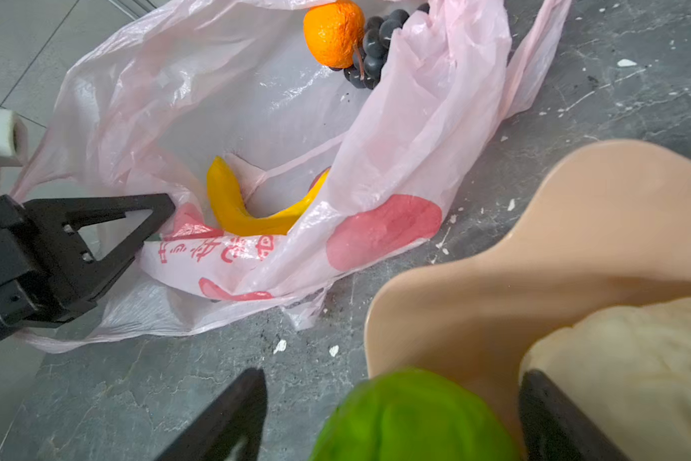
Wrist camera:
In gripper coordinates, the offset from the fingertips to the pale pink plastic bag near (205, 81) is 17.2 centimetres to the left, 3.2 centimetres up and 26.7 centimetres forward.
In the gripper's forward direction, the gap from the tips to the orange near (332, 20) measures 23.4 centimetres.
Getting the TCP in line with the orange near (332, 20) takes 4.5 centimetres to the left and 8.1 centimetres up.
